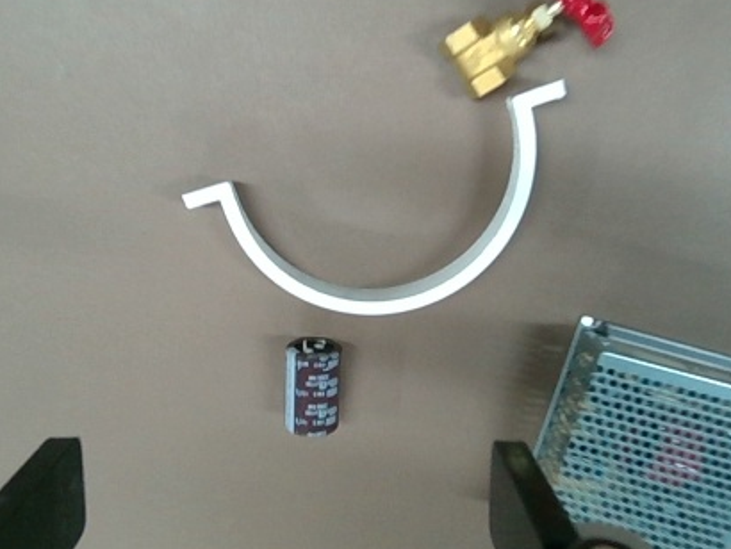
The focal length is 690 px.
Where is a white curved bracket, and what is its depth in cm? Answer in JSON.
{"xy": [398, 298], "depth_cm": 36.0}
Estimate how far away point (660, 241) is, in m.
0.367
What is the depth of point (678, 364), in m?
0.351
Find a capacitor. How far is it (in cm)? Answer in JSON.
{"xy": [311, 355], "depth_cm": 36.3}
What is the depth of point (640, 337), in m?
0.372
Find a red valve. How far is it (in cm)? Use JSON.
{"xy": [583, 8], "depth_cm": 31.1}
